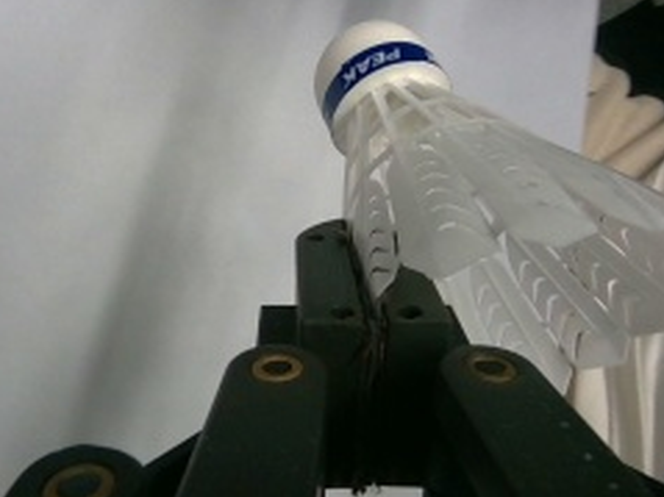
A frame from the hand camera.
- pixel (254, 65) z-depth: 0.25 metres
- measured distance pixel (218, 348) to pixel (48, 140): 0.10 metres
- closer: pixel (298, 90) or pixel (476, 381): pixel (476, 381)
- pixel (243, 217) observed depth: 0.23 metres
- pixel (198, 70) distance to camera: 0.24 metres
- sensor-to-pixel (48, 140) distance: 0.22 metres
- estimated depth of pixel (218, 348): 0.22 metres
